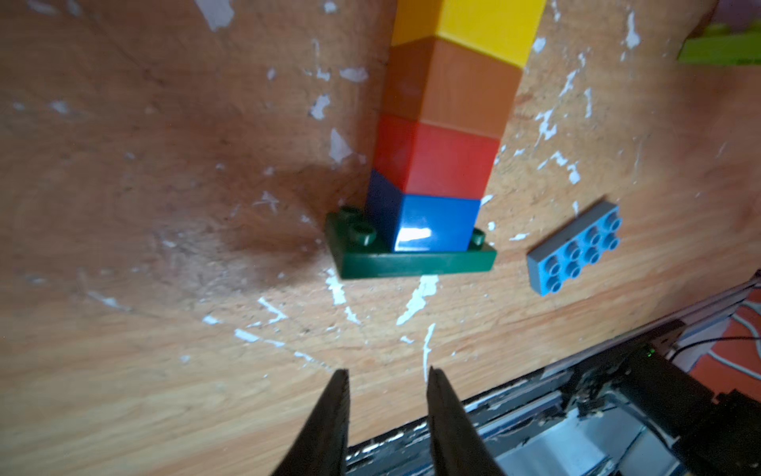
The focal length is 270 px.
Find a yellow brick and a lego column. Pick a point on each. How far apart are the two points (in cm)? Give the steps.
Yellow brick: pixel (492, 27), depth ~ 7.2 cm
Lego column: pixel (461, 43), depth ~ 7.1 cm
Difference across the image ~ 1.0 cm
Depth difference = 7.2 - 7.1 = 0.1 cm
Straight-line distance = sqrt(difference across the image**2 + depth difference**2) = sqrt(1.0**2 + 0.1**2) = 1.0 cm
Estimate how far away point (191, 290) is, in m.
0.101
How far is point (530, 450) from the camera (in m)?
0.338
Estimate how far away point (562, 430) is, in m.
0.353
